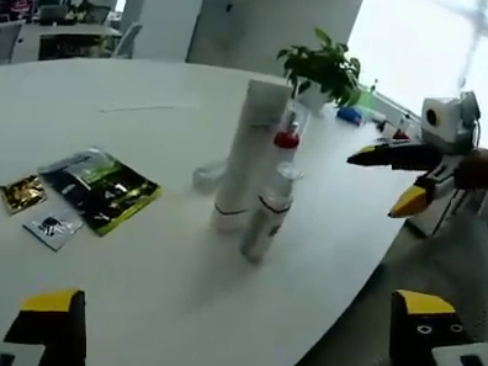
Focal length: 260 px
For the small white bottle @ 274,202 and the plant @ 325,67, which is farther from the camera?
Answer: The plant is the farther one.
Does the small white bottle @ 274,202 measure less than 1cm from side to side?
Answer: no
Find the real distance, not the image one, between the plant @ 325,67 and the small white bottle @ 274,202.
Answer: Straight line: 92.5cm.
